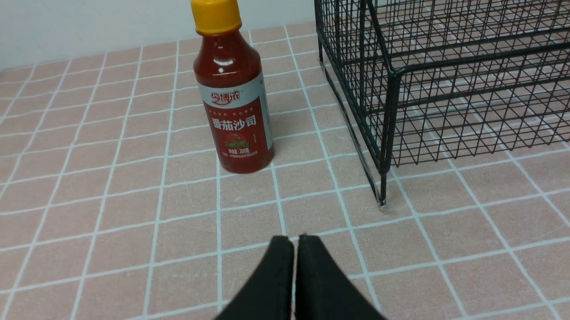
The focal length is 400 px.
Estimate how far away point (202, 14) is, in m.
0.253
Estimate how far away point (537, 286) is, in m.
0.243
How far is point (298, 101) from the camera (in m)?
0.412
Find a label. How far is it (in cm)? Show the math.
Position in the image: (236, 103)
Edges: (209, 123), (268, 112)
Apparent size = √((268 − 209)² + (123 − 112)²) = 60 px
True size ≈ 4.6 cm
Depth = focal length × true size ÷ apparent size = 400 × 4.6 ÷ 60 = 30.7 cm
